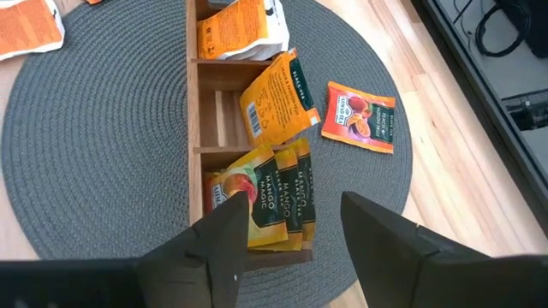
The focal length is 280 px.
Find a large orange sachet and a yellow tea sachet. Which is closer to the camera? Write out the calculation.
Large orange sachet: pixel (358, 124), depth ~ 28.1 cm
Yellow tea sachet: pixel (276, 103), depth ~ 21.6 cm
Compare the depths: 21.6 < 28.1
Answer: yellow tea sachet
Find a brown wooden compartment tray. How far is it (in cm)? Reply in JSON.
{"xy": [219, 78], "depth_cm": 24.2}
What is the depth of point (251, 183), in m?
0.195
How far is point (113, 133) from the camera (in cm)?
23.6
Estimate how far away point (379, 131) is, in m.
0.284
